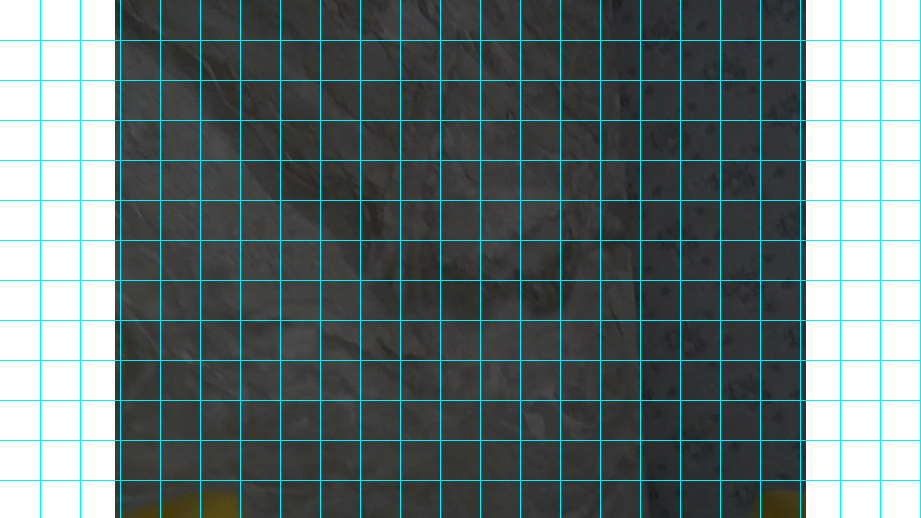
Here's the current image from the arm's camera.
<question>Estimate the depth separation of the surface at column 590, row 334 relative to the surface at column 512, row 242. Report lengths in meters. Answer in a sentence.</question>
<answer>The extra depth of the surface at column 590, row 334 over the surface at column 512, row 242 is 0.103 metres.</answer>
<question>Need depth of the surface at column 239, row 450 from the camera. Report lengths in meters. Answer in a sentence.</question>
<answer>In camera coordinates, the surface at column 239, row 450 has a depth of 0.268 metres.</answer>
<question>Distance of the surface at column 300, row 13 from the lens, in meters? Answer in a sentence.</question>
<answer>The distance from the camera to the surface at column 300, row 13 comes out to 0.316 metres.</answer>
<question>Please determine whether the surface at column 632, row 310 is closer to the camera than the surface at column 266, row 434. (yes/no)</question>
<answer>No.</answer>
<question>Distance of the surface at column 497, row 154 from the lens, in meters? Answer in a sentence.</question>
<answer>The estimated depth of the surface at column 497, row 154 from the camera is 0.462 metres.</answer>
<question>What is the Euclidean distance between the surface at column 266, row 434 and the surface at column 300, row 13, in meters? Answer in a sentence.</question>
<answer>The Euclidean distance from the surface at column 266, row 434 to the surface at column 300, row 13 measures 0.204 metres.</answer>
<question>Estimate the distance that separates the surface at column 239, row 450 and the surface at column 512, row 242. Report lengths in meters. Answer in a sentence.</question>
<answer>Taking depth into account, the surface at column 239, row 450 and the surface at column 512, row 242 are 0.262 metres apart.</answer>
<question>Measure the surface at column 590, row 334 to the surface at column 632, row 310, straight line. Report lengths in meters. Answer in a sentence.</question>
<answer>Measured in 3D, the distance from the surface at column 590, row 334 to the surface at column 632, row 310 is 0.114 metres.</answer>
